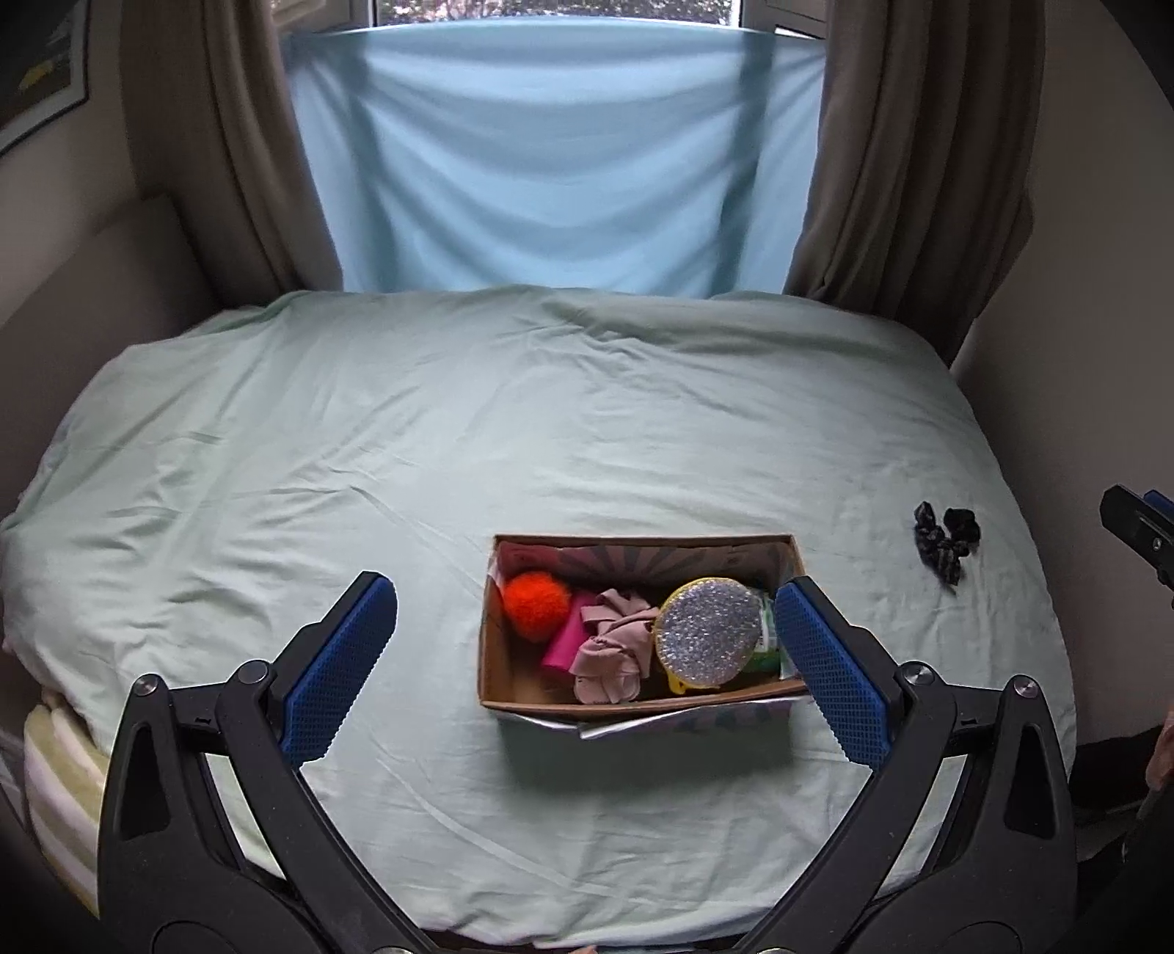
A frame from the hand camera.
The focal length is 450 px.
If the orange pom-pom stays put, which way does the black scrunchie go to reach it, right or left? left
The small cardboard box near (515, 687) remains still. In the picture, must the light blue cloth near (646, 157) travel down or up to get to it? down
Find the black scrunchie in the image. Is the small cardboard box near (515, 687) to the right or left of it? left
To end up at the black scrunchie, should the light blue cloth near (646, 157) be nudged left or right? right
